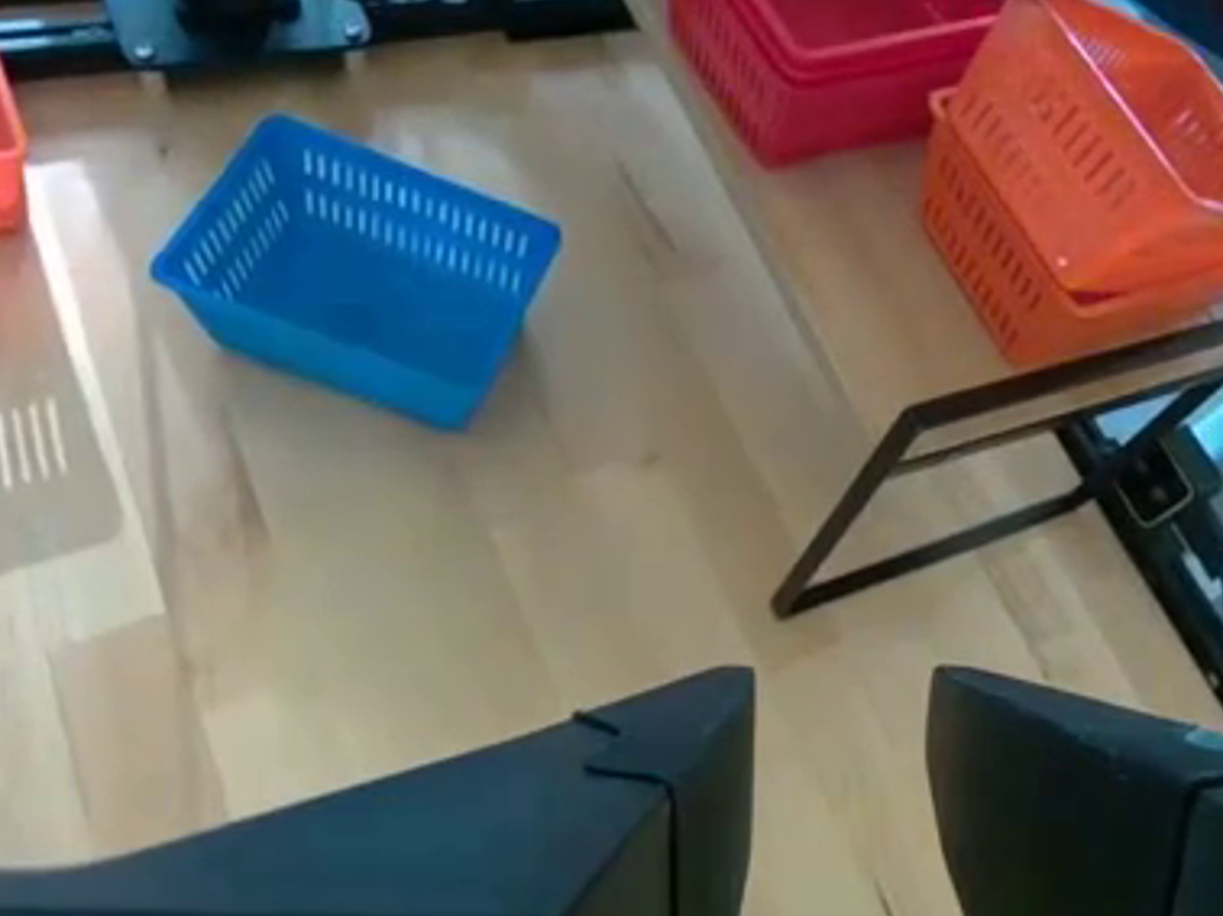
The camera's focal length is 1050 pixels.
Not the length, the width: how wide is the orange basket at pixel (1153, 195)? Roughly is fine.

12 centimeters

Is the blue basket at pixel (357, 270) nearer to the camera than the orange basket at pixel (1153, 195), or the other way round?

the orange basket

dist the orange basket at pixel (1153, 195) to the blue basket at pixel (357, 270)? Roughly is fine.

40 centimeters

